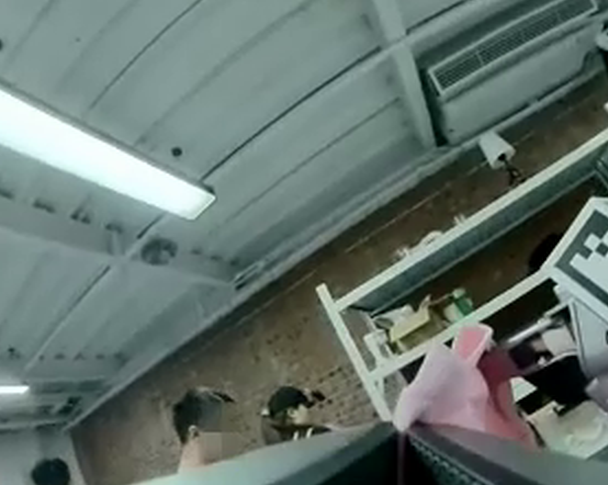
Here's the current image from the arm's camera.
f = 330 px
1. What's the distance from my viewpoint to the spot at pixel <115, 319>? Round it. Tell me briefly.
Looks like 10 feet.
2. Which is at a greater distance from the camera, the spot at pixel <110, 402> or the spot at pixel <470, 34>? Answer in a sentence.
The spot at pixel <110, 402> is deeper.
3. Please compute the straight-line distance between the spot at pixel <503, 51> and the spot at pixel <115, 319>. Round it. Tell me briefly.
12 feet
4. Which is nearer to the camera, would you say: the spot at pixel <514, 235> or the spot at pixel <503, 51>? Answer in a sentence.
That's the spot at pixel <503, 51>.
